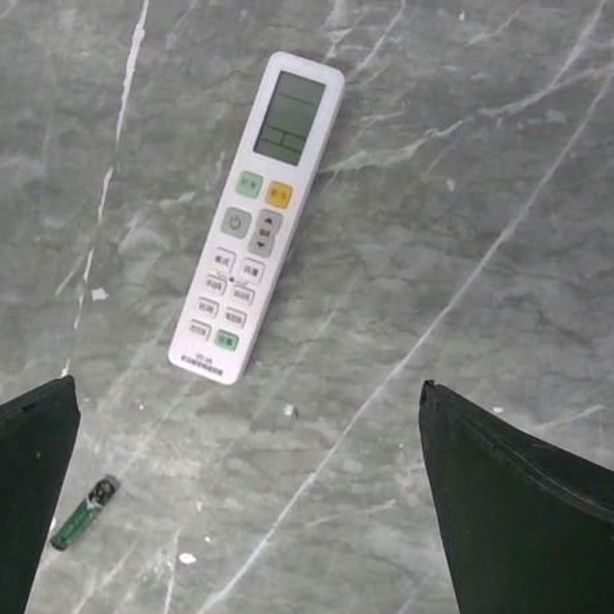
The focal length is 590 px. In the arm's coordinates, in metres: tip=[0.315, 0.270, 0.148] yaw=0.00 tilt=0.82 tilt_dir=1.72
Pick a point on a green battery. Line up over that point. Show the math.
Green battery: at (107, 486)
Spot straight below the gripper: (301, 344)
Offset right in the image ~ -0.098 m
Offset up in the image ~ -0.074 m
Image right, in the arm's axes = (cos(yaw), sin(yaw)) = (cos(0.00), sin(0.00)) = (1.000, 0.000)
Image up, in the arm's axes = (-sin(yaw), cos(yaw)) = (0.000, 1.000)
Move = offset right * image right + offset up * image up = -0.098 * (1.000, 0.000) + (-0.074) * (0.000, 1.000) = (-0.098, -0.074) m
Target = tip + move = (0.315, 0.270) + (-0.098, -0.074) = (0.217, 0.196) m
Distance to move = sqrt((-0.098)**2 + (-0.074)**2) = 0.123 m
Lined up before moving (within 0.02 m)? 0.123 >= 0.02, so no
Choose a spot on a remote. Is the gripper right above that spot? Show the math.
Remote: at (302, 84)
Spot straight below the gripper: (301, 344)
Offset right in the image ~ 0.002 m
Offset up in the image ~ 0.116 m
Image right, in the arm's axes = (cos(yaw), sin(yaw)) = (cos(0.00), sin(0.00)) = (1.000, 0.000)
Image up, in the arm's axes = (-sin(yaw), cos(yaw)) = (0.000, 1.000)
Move = offset right * image right + offset up * image up = 0.002 * (1.000, 0.000) + 0.116 * (0.000, 1.000) = (0.002, 0.116) m
Target = tip + move = (0.315, 0.270) + (0.002, 0.116) = (0.317, 0.386) m
Distance to move = sqrt(0.002**2 + 0.116**2) = 0.116 m
Lined up (within 0.02 m)? 0.116 >= 0.02, so no
